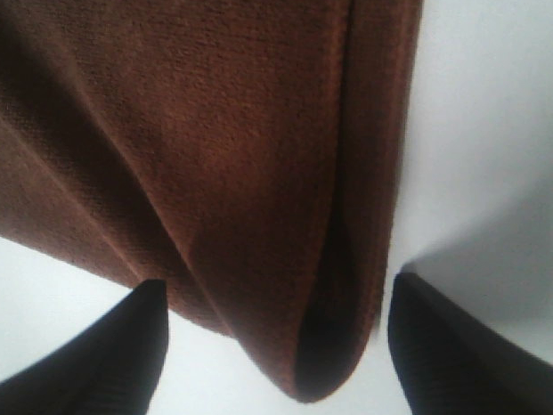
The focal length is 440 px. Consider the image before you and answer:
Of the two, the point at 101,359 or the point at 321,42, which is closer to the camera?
the point at 101,359

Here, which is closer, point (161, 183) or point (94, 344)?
point (94, 344)

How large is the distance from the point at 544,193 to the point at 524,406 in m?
0.06

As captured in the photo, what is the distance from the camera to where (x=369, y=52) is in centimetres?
10.3

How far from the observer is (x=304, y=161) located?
0.12 m

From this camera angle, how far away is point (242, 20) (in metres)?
0.11

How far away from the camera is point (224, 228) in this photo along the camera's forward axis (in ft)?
0.46

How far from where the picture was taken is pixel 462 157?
4.34 inches

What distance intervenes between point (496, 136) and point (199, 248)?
0.298 feet

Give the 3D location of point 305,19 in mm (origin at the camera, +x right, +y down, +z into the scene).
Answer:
(7, -45, 106)

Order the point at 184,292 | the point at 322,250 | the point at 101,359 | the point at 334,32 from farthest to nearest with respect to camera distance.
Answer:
the point at 184,292 > the point at 322,250 > the point at 334,32 > the point at 101,359

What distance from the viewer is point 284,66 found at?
0.11m

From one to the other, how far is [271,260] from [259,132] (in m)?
0.04

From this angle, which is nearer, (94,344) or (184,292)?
(94,344)

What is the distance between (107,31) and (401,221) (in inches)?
4.06

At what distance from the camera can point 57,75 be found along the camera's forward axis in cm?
15.2

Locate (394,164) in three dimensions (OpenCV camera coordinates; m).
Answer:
(0.029, -0.011, 0.111)

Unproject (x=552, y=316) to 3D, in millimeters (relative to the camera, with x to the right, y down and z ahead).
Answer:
(71, 28, 116)

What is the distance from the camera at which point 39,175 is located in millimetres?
173

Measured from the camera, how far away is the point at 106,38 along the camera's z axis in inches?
5.31

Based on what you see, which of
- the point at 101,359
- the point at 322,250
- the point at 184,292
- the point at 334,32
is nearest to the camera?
the point at 101,359

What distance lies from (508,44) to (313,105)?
1.77 inches

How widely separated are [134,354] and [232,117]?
6.6cm
